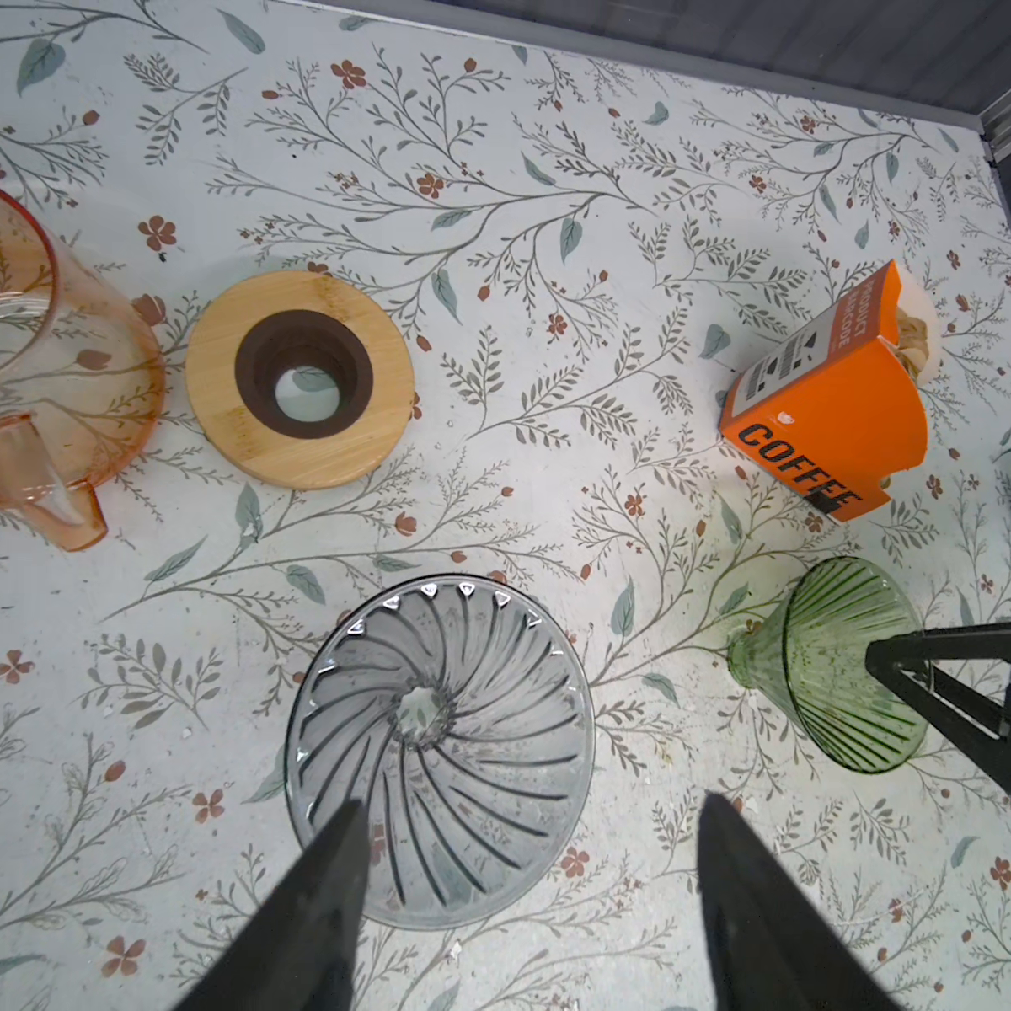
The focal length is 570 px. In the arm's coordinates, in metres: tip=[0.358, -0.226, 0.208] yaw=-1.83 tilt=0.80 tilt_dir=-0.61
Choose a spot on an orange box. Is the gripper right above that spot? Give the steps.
Orange box: pixel (826, 415)
Going straight down, the gripper lands at: (394, 737)
Error right in the picture ≈ 0.226 m
Error up in the picture ≈ 0.156 m
Picture right, in the arm's axes = (cos(yaw), sin(yaw)) = (cos(-1.83), sin(-1.83)) = (-0.256, -0.967)
Picture up, in the arm's axes = (-sin(yaw), cos(yaw)) = (0.967, -0.256)
Move = error right * picture right + error up * picture up = 0.226 * (-0.256, -0.967) + 0.156 * (0.967, -0.256) = (0.093, -0.258) m
New position = tip + move = (0.358, -0.226) + (0.093, -0.258) = (0.451, -0.484) m
Length of the move = sqrt(0.093^2 + (-0.258)^2) = 0.274 m
Lined up (within 0.02 m)? 0.274 >= 0.02, so no
